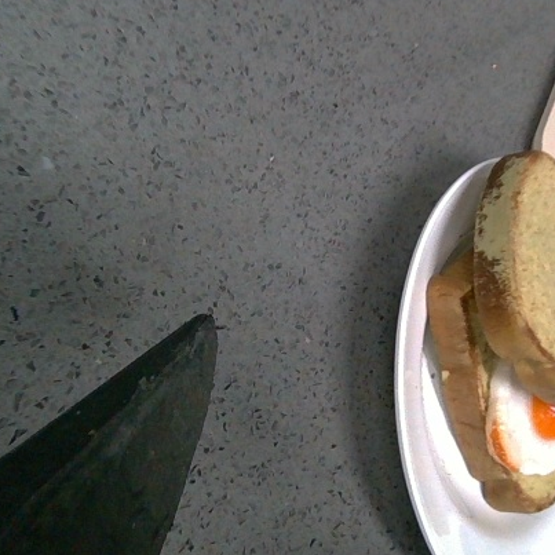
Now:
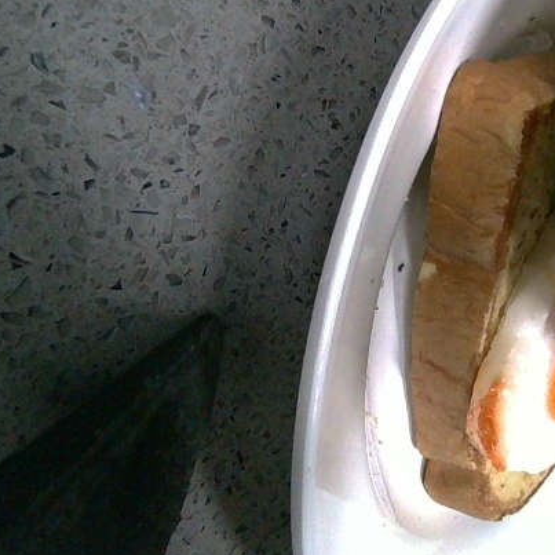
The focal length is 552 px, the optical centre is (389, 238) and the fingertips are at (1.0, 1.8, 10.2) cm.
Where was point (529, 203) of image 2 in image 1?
[480, 332]
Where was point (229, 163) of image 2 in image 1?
[343, 354]
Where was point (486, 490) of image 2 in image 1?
[519, 491]
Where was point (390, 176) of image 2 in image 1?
[411, 337]
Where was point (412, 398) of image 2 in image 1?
[460, 446]
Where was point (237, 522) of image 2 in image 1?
[386, 527]
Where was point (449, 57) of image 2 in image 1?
[423, 278]
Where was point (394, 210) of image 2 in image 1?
[417, 351]
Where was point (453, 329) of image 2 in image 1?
[467, 401]
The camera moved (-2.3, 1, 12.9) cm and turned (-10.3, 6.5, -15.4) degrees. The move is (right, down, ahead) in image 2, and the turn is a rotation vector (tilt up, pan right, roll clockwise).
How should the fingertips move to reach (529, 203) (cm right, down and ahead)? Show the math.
In image 1: (480, 332)
Lens distortion: small
Corrected for the turn = (480, 332) rotated by (10.3, -6.5, 15.4) degrees = (402, 244)
Parallax in x = 402 - 529 = -127 px
Pixels from centre = 402 - 389 = 13 px
Depth = (focal length * move right - pixels from centre * move ahead) / parallax = (552 * (-2.3) - 13 * 12.9) / (-127) = (-1269.6 - 167.7) / (-127) = -1437.3 / (-127) = 11.3 cm
Right of the camera = (x - centre x) * depth / focal length = (529 - 389) * 11.3 / 552 = 2.9 cm
Down from the camera = (y - centre y) * depth / focal length = (203 - 238) * 11.3 / 552 = -0.7 cm
Offset = (right, down, depth) - fingertips = (2.9, -0.7, 11.3) - (1.0, 1.8, 10.2) = (1.9, -2.5, 1.1) cm
If I closed now, would that point be between the fingertips? no
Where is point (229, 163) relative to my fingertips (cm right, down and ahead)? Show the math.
In image 1: (343, 354)
Lens distortion: small
Corrected for the turn = (343, 354) rotated by (10.3, -6.5, 15.4) degrees = (265, 231)
Parallax in y = 231 - 163 = 68 px
Pixels from centre = 231 - 238 = -7 px
Depth = (focal length * move down - pixels from centre * move ahead) / parallax = (552 * 1 - (-7) * 12.9) / 68 = (552 - (-90.3)) / 68 = 642.3 / 68 = 9.4 cm
Right of the camera = (x - centre x) * depth / focal length = (229 - 389) * 9.4 / 552 = -2.7 cm
Down from the camera = (y - centre y) * depth / focal length = (163 - 238) * 9.4 / 552 = -1.3 cm
Offset = (right, down, depth) - fingertips = (-2.7, -1.3, 9.4) - (1.0, 1.8, 10.2) = (-3.7, -3.1, -0.8) cm
If I closed now, would that point be between the fingertips? no
